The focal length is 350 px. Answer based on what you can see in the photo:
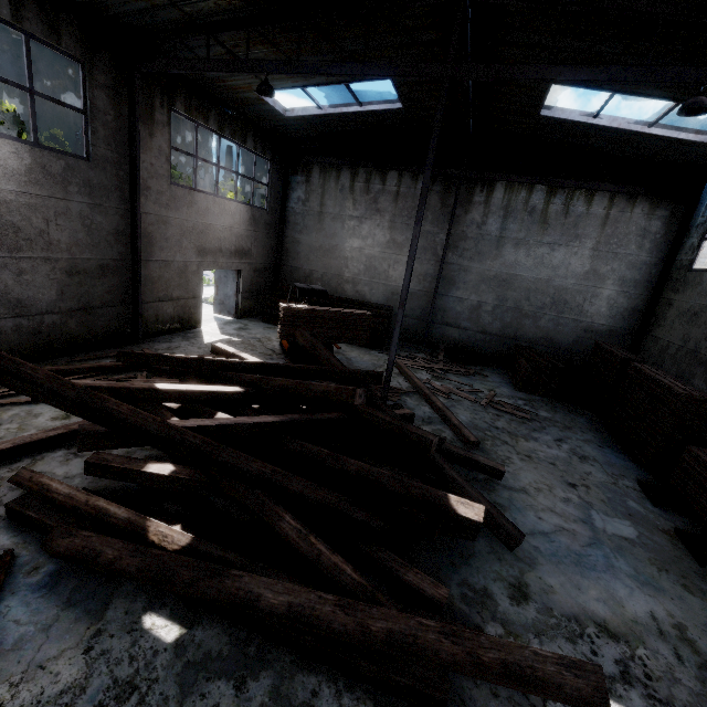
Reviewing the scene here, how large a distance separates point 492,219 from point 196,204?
11224 millimetres

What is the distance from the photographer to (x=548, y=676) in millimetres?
2684

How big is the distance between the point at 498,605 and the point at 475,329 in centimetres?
1247

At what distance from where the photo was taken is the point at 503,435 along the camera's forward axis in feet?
28.7

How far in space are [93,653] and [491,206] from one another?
16098 millimetres

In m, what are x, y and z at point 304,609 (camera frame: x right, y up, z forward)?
(-0.44, -2.26, 3.13)

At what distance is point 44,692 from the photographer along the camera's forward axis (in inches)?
113

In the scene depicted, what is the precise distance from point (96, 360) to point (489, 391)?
11588mm

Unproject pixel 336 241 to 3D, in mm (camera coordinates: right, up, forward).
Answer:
(-802, 5253, 16562)

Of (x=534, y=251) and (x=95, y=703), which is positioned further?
(x=534, y=251)

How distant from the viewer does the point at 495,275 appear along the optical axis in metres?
14.8

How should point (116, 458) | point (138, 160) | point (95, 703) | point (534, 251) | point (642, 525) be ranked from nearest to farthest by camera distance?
1. point (95, 703)
2. point (116, 458)
3. point (642, 525)
4. point (138, 160)
5. point (534, 251)

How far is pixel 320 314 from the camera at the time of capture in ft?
32.5

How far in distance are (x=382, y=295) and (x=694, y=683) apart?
14.3m

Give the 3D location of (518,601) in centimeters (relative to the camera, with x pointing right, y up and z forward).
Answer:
(204, -306, 437)

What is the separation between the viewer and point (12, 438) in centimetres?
580

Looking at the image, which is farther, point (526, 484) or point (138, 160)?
point (138, 160)

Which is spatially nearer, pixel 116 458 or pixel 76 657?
pixel 76 657

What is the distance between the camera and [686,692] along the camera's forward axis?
3662 millimetres

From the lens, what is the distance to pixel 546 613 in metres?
4.27

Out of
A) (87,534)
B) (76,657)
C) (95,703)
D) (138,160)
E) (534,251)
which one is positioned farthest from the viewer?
(534,251)

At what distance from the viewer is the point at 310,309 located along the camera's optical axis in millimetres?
9773

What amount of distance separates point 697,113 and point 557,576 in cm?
780
